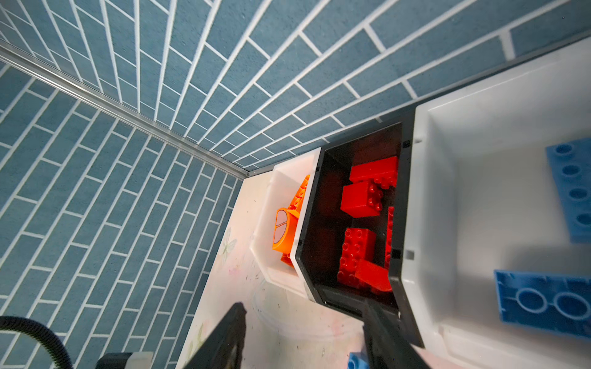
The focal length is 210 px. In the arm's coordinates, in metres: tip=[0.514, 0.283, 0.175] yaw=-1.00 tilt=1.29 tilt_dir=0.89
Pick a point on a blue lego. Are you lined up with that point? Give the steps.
Blue lego: at (538, 297)
Spot straight below the gripper: (415, 336)
Offset right in the picture ≈ 0.075 m
Offset up in the picture ≈ 0.016 m
Picture right, in the arm's axes = (cos(yaw), sin(yaw)) = (cos(-1.00), sin(-1.00)) = (0.540, -0.841)
Picture up, in the arm's axes = (-sin(yaw), cos(yaw)) = (0.841, 0.540)
Move = offset right × picture right + offset up × picture up = 0.075 × (0.540, -0.841) + 0.016 × (0.841, 0.540) = (0.054, -0.054) m
New position = tip + move = (0.514, 0.283) + (0.054, -0.054) = (0.568, 0.229) m
Distance to move = √(0.054² + (-0.054)²) = 0.076 m
Lined up (within 0.02 m)? 0.076 ≥ 0.02, so no
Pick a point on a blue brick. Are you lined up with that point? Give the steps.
Blue brick: at (485, 55)
Spot straight below the gripper: (415, 336)
Offset right in the picture ≈ 0.144 m
Offset up in the picture ≈ 0.215 m
Picture right, in the arm's axes = (cos(yaw), sin(yaw)) = (cos(-1.00), sin(-1.00)) = (0.540, -0.841)
Picture up, in the arm's axes = (-sin(yaw), cos(yaw)) = (0.841, 0.540)
Move = offset right × picture right + offset up × picture up = 0.144 × (0.540, -0.841) + 0.215 × (0.841, 0.540) = (0.259, -0.005) m
New position = tip + move = (0.514, 0.283) + (0.259, -0.005) = (0.773, 0.278) m
Distance to move = √(0.259² + (-0.005)²) = 0.259 m
Lined up (within 0.02 m)? 0.259 ≥ 0.02, so no
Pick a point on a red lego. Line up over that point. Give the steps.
Red lego: at (362, 195)
Spot straight below the gripper: (415, 336)
Offset right in the picture ≈ -0.018 m
Offset up in the picture ≈ 0.138 m
Picture right, in the arm's axes = (cos(yaw), sin(yaw)) = (cos(-1.00), sin(-1.00)) = (0.540, -0.841)
Picture up, in the arm's axes = (-sin(yaw), cos(yaw)) = (0.841, 0.540)
Move = offset right × picture right + offset up × picture up = -0.018 × (0.540, -0.841) + 0.138 × (0.841, 0.540) = (0.106, 0.090) m
New position = tip + move = (0.514, 0.283) + (0.106, 0.090) = (0.620, 0.373) m
Distance to move = √(0.106² + 0.090²) = 0.139 m
Lined up before the move (within 0.02 m)? 0.139 ≥ 0.02, so no
